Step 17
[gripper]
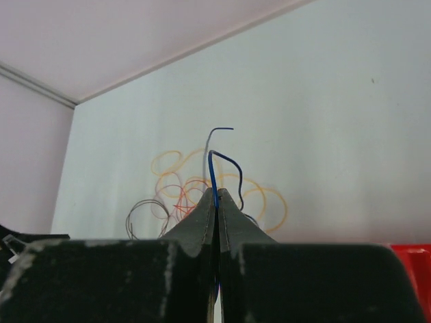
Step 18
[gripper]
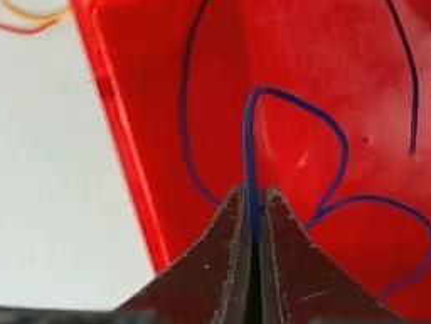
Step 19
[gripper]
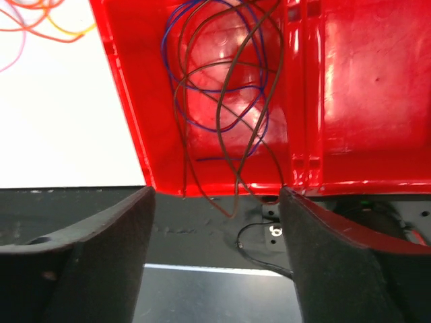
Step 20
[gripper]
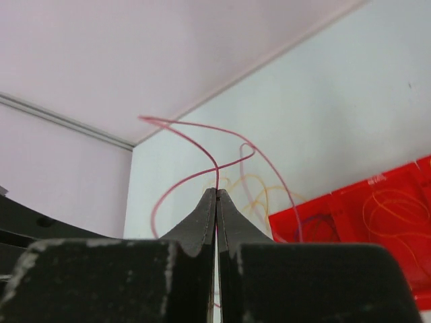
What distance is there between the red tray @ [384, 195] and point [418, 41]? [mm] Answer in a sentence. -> The distance separating the red tray @ [384, 195] and point [418, 41] is roughly 299 mm.
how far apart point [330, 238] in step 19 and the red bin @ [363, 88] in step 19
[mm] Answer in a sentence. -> In the real scene, point [330, 238] in step 19 and the red bin @ [363, 88] in step 19 are separated by 178 mm, point to point.
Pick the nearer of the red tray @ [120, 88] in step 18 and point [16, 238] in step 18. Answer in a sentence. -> Between point [16, 238] in step 18 and the red tray @ [120, 88] in step 18, the nearer to the camera turns out to be the red tray @ [120, 88] in step 18.
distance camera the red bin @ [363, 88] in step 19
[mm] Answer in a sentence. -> Relative to the camera, the red bin @ [363, 88] in step 19 sits at a depth of 214 mm.
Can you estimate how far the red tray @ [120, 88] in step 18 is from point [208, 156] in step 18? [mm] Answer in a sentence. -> The Euclidean distance from point [208, 156] in step 18 to the red tray @ [120, 88] in step 18 measures 52 mm.
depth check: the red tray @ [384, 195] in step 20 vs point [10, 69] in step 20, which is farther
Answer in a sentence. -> Of the two, the red tray @ [384, 195] in step 20 and point [10, 69] in step 20, the farther is point [10, 69] in step 20.
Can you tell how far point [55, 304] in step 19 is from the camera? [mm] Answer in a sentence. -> Relative to the camera, point [55, 304] in step 19 sits at a depth of 64 mm.
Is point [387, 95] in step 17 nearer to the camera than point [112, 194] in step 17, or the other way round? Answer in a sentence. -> Looking at point [112, 194] in step 17 and point [387, 95] in step 17, the camera sits closer to point [387, 95] in step 17.
